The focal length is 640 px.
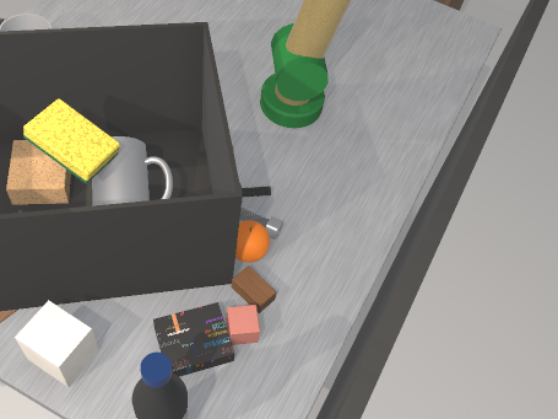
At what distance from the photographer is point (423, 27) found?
4.266 feet

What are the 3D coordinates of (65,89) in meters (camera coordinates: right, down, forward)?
(-0.316, -0.177, 0.950)

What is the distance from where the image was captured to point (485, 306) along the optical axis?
1742 mm

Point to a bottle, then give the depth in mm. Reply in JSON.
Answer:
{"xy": [161, 406], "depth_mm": 655}

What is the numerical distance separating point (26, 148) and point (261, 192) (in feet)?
1.194

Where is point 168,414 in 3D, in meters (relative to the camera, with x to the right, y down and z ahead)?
(-0.116, 0.216, 0.668)

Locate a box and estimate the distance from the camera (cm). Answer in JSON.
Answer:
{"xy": [36, 177], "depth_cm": 94.3}

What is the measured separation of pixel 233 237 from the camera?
82.2 cm

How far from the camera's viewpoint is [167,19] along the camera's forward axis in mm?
1231

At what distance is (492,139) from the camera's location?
2091 millimetres

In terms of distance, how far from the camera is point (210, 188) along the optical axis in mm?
1015

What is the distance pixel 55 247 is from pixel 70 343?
119 mm

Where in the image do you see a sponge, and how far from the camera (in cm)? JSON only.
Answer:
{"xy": [71, 140], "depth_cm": 84.5}

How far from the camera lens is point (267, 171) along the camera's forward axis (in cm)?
105.4

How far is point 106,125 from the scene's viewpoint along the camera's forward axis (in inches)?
40.60
